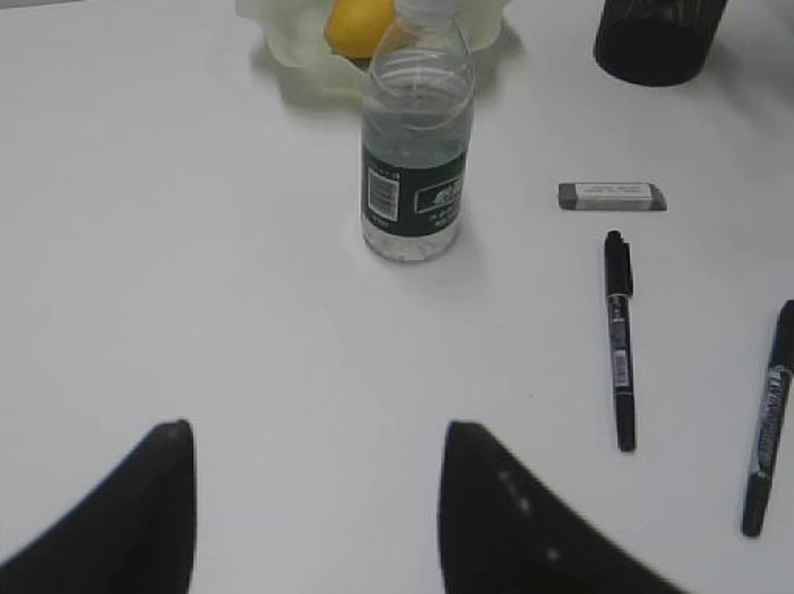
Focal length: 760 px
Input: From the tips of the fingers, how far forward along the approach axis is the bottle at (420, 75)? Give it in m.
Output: 0.276 m
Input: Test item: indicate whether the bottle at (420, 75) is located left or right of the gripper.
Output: right
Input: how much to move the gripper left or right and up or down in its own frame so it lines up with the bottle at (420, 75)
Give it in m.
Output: 0.053 m to the right / 0.034 m up
